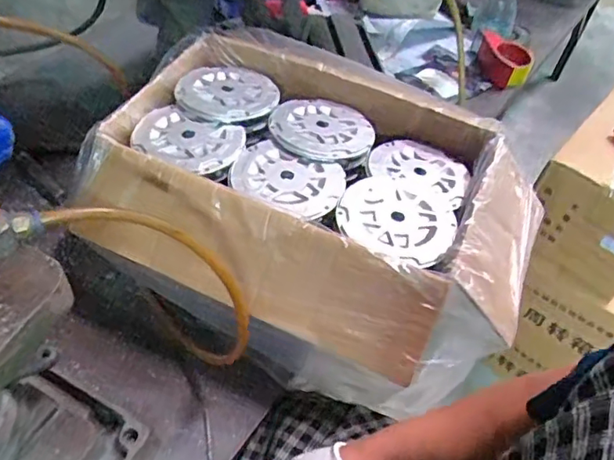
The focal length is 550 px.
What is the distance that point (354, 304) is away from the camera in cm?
58.2

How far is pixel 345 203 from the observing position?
2.085 ft

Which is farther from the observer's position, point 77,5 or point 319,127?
point 77,5

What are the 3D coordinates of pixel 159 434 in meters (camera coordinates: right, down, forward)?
(-0.171, 0.238, 0.643)

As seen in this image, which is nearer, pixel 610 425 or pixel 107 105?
pixel 610 425

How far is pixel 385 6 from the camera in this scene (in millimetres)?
1181

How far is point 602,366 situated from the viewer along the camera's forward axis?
299mm

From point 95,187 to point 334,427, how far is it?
0.389 meters

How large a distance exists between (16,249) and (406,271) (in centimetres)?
35.0

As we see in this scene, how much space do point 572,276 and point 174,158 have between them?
2.737ft

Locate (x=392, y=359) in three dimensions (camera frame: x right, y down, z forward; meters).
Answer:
(0.090, 0.135, 0.578)

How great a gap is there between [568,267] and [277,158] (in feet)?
2.347

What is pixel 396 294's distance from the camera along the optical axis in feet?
1.856

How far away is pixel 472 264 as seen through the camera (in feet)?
1.891

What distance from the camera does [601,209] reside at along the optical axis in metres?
0.985

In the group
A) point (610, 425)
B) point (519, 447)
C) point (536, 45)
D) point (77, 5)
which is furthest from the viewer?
point (536, 45)

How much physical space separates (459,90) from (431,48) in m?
0.135

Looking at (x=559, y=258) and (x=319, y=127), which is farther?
(x=559, y=258)

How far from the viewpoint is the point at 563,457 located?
10.92 inches

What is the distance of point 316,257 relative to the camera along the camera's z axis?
23.14 inches

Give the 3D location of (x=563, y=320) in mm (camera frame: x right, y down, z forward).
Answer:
(541, 191, 1167)

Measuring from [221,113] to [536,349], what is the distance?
3.209ft

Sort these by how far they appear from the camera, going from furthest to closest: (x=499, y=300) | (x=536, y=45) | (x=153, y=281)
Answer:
(x=536, y=45)
(x=153, y=281)
(x=499, y=300)
